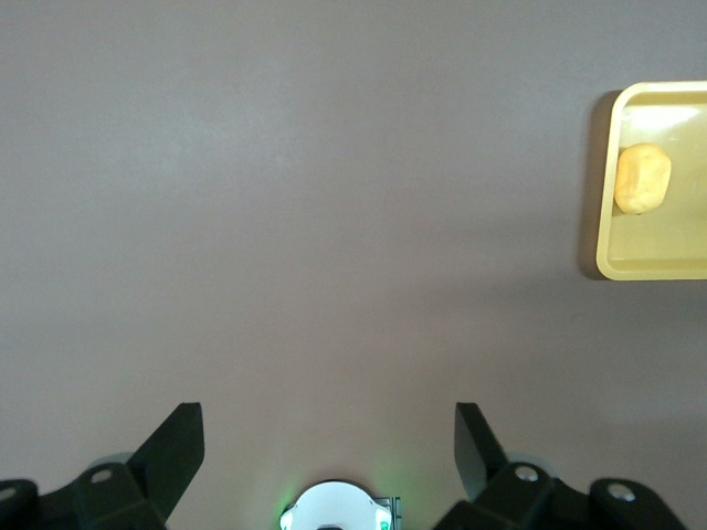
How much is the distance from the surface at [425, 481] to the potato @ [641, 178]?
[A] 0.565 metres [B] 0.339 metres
[A] 0.565 metres
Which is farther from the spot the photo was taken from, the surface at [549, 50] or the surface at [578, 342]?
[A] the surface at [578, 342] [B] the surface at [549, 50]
[A] the surface at [578, 342]
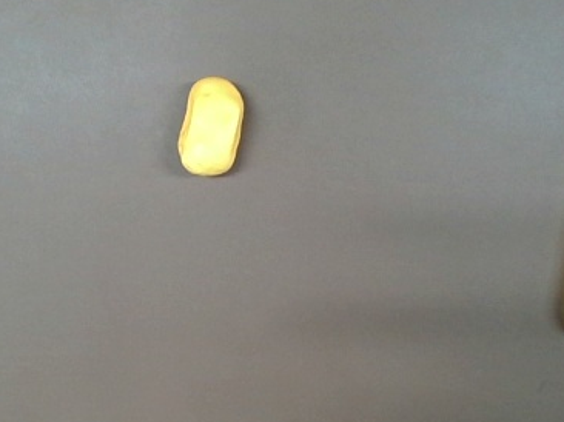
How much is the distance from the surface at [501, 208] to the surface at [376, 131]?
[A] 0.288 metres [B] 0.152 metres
[B] 0.152 metres
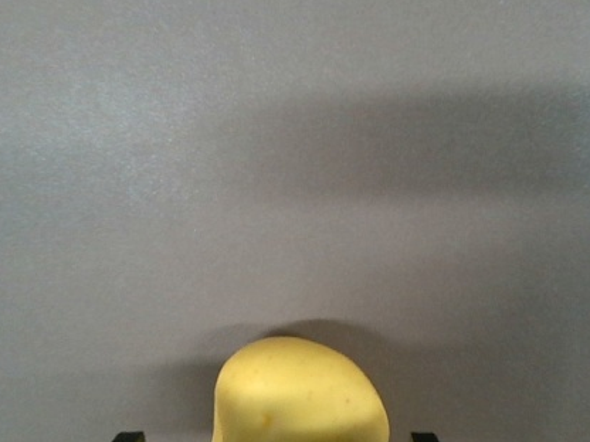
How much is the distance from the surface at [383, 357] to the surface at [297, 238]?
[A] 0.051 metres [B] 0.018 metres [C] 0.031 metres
[A] 0.051 metres
